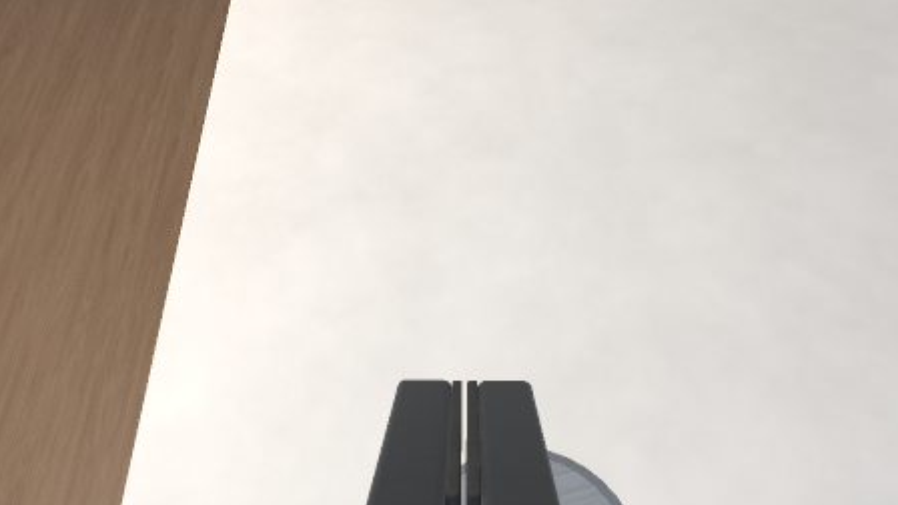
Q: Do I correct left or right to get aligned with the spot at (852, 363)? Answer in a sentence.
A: The spot at (852, 363) lies to the gripper's right.
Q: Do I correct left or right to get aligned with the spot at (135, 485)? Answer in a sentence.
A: The spot at (135, 485) lies to the gripper's left.
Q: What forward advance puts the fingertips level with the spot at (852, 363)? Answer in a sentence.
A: Along where the gripper points, the separation between its tips and the spot at (852, 363) is 241 mm.
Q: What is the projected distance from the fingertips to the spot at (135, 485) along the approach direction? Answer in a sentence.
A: Counting only the direction the gripper points, the spot at (135, 485) is ahead of the jaw tips by 211 mm.
